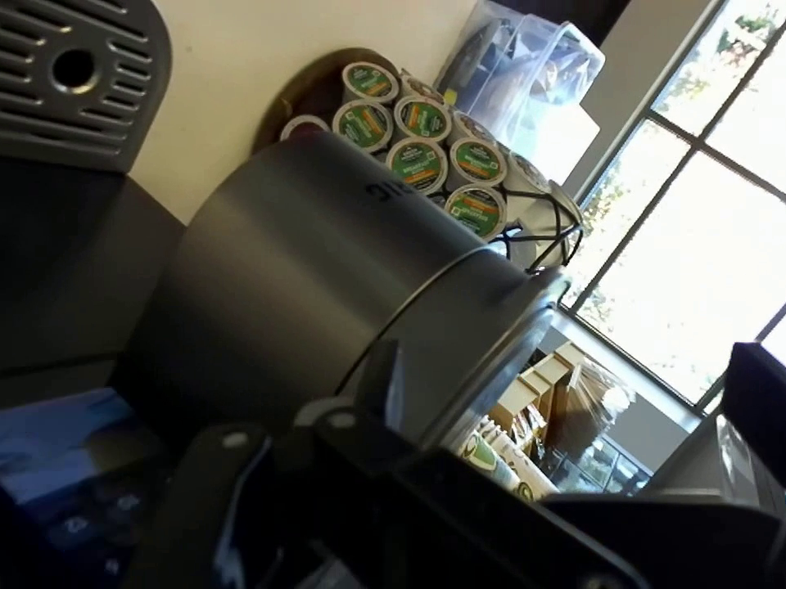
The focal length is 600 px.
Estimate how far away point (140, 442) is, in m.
0.214
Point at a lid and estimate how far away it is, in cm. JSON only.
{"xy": [417, 162], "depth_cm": 47.6}
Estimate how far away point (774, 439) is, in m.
0.136
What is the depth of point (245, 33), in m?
0.418
